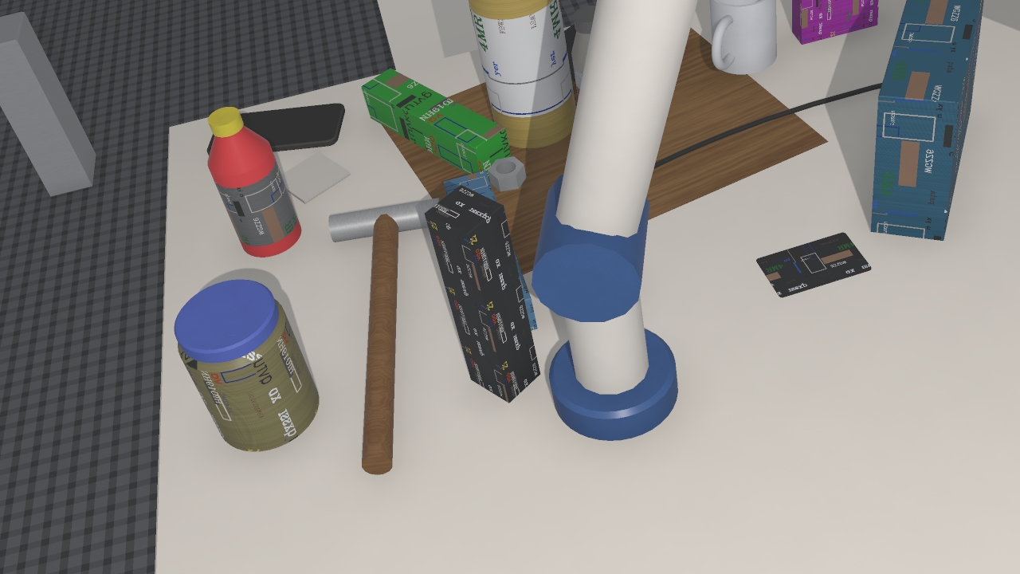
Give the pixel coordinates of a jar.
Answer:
[246,364]

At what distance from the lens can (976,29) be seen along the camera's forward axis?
1.043m

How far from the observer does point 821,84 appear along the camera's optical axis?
4.092 feet

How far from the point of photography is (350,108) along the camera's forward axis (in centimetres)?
135.9

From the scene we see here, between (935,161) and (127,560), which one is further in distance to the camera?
(127,560)

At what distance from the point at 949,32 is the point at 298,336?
24.90 inches

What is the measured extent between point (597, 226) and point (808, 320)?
0.281 metres

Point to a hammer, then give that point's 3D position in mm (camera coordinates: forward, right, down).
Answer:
(381, 317), at (1064, -114, 27)

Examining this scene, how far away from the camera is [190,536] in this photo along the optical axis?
955 millimetres

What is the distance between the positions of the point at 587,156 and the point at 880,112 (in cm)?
32.8

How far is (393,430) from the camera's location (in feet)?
3.225

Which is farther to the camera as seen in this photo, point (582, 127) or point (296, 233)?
point (296, 233)

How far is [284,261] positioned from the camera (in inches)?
46.61

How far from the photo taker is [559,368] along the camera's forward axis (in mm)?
973

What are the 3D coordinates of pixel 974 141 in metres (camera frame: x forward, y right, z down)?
(1.143, 0.443, -0.139)

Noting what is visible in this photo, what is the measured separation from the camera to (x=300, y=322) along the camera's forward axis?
1.116 meters

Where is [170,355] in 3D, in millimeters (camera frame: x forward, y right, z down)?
(1112, -315, 64)

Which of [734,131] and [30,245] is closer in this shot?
[734,131]

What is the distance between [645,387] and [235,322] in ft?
1.070
